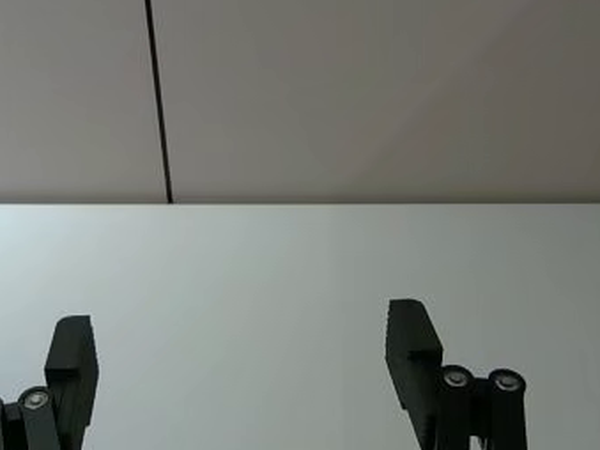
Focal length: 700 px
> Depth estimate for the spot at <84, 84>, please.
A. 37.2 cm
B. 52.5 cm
B. 52.5 cm
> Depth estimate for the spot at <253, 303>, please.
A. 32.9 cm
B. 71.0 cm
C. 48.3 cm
C. 48.3 cm
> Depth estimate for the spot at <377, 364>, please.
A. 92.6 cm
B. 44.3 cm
B. 44.3 cm
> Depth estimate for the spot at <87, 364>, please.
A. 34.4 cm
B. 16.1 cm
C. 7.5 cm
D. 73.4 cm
B. 16.1 cm
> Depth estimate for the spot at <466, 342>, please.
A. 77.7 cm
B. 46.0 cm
B. 46.0 cm
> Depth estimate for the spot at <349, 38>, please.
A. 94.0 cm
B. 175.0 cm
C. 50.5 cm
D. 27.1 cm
C. 50.5 cm
